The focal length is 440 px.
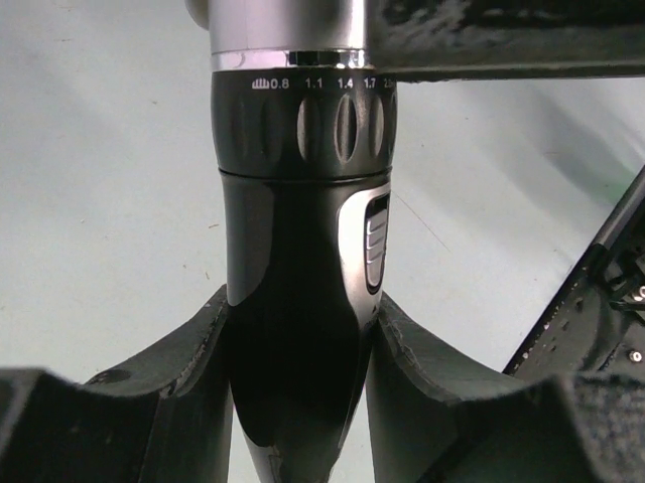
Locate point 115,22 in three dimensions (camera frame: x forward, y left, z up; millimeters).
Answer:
(333, 162, 172)

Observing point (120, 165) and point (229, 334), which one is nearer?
point (229, 334)

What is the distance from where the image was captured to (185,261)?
30.8 cm

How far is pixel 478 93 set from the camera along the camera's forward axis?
1.305 ft

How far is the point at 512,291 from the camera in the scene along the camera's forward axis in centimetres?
36.4

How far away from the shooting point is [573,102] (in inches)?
16.63

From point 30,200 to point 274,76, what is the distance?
28.9cm

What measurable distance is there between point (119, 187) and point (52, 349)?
11.8cm

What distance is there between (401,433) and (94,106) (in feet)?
1.077

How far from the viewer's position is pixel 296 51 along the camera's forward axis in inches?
2.97

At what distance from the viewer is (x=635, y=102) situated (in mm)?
440

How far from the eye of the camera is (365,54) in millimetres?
84

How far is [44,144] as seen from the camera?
0.302m

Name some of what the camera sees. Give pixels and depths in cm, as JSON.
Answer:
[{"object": "hair clipper", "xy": [299, 253], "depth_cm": 8.7}]

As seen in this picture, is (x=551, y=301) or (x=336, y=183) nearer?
(x=336, y=183)

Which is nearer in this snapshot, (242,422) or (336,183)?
(336,183)

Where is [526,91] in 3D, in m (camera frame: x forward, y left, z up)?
(0.412, -0.192, 0.142)

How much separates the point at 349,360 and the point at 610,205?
0.407 m
